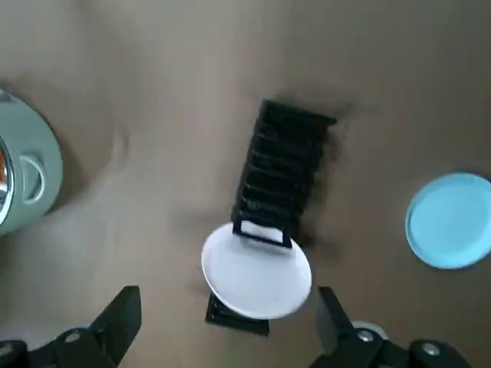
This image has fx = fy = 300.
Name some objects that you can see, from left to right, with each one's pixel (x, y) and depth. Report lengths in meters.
1. light green pot: [34, 171]; 0.453 m
2. white plate: [253, 279]; 0.485 m
3. black dish rack: [285, 153]; 0.512 m
4. light blue plate: [448, 221]; 0.567 m

